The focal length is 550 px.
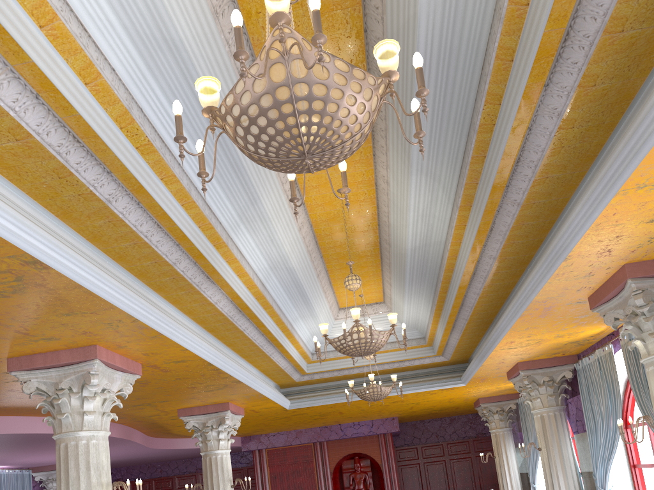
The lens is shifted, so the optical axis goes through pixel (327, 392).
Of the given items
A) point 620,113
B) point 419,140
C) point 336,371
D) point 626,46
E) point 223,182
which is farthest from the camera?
point 336,371

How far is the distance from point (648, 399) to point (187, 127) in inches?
252

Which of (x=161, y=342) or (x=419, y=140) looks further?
(x=161, y=342)

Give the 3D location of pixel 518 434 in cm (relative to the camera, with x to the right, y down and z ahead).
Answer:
(539, 121, 1535)

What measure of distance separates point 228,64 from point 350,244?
13.7 ft

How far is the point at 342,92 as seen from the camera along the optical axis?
2141 millimetres

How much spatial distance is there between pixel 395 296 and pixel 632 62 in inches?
259

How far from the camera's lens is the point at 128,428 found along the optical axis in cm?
1218

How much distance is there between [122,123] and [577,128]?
323 cm

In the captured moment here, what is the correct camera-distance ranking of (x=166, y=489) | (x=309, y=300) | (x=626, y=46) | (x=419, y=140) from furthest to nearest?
(x=166, y=489) → (x=309, y=300) → (x=626, y=46) → (x=419, y=140)

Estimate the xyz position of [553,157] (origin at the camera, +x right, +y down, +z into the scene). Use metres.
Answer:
(1.78, -1.85, 4.30)

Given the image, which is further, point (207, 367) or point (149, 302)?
point (207, 367)

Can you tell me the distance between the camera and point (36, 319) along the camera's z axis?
4912mm

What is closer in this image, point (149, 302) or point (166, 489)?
point (149, 302)

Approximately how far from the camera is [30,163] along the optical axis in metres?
3.61

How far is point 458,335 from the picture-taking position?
985 centimetres

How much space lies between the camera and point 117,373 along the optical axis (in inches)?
255

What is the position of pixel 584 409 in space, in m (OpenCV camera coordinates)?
(4.51, 0.30, 9.57)

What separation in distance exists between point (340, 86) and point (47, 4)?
1877 millimetres

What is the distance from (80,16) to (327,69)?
6.59ft

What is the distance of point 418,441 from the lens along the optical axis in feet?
62.1

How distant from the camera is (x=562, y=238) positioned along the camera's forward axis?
4758mm

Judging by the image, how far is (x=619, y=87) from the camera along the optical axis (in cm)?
357
